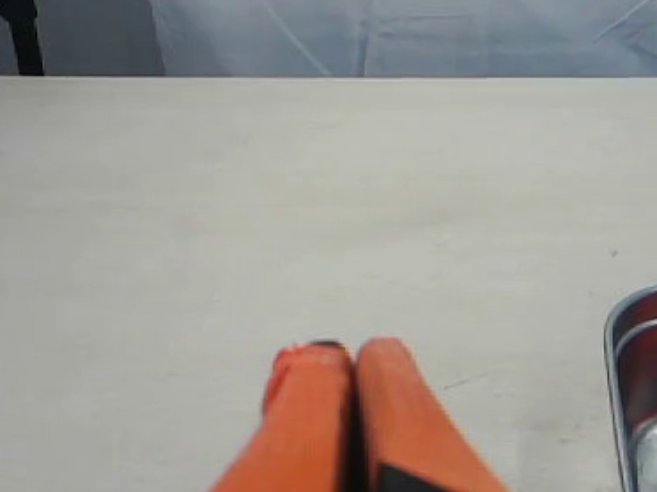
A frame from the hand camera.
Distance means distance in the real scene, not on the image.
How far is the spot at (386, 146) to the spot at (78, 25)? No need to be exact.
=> My estimate is 36 cm.
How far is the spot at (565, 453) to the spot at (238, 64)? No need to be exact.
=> My estimate is 52 cm.
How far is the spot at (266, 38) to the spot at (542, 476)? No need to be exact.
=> My estimate is 51 cm.
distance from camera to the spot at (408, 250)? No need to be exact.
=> 49 cm from the camera.
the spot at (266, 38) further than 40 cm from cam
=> Yep.
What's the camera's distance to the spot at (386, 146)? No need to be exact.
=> 59 cm, roughly.
